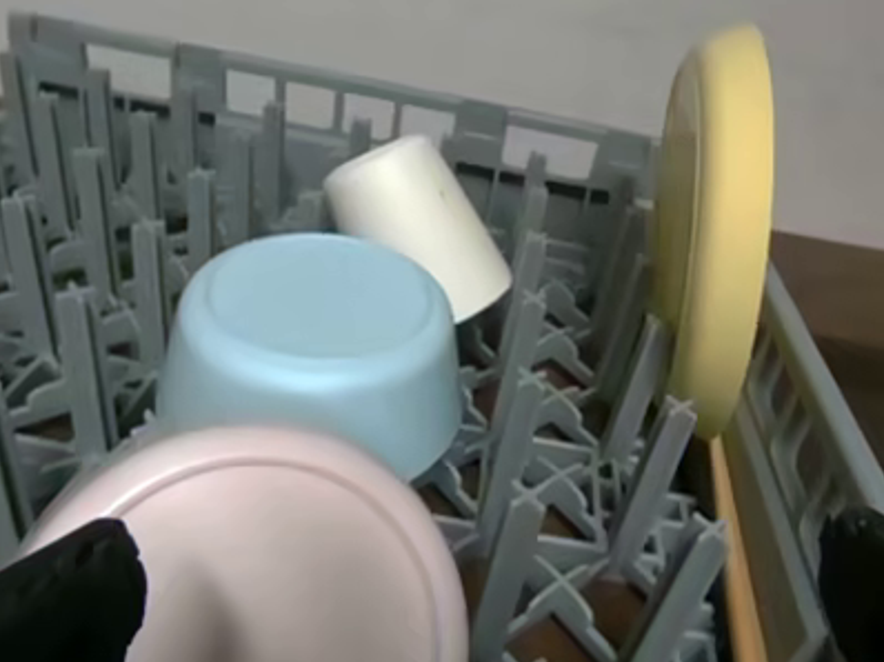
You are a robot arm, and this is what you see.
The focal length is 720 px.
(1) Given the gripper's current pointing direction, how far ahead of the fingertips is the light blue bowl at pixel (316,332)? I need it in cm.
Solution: It's 14.3 centimetres.
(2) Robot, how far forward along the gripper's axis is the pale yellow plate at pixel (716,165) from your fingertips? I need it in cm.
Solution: 17.6 centimetres more.
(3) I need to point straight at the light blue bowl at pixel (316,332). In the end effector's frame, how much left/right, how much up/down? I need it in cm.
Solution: Go 5.2 centimetres to the left and 4.5 centimetres down.
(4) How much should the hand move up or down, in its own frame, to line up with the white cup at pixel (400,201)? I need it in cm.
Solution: In the gripper frame, the vertical correction needed to align with the white cup at pixel (400,201) is 3.3 centimetres down.
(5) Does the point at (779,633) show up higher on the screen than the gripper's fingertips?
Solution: No.
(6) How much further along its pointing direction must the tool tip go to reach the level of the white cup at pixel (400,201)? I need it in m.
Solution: Around 0.245 metres to go.
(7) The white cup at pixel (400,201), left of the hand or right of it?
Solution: Left, no doubt.
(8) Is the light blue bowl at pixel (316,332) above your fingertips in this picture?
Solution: Yes.
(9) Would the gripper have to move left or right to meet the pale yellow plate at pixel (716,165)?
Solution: Should be right.
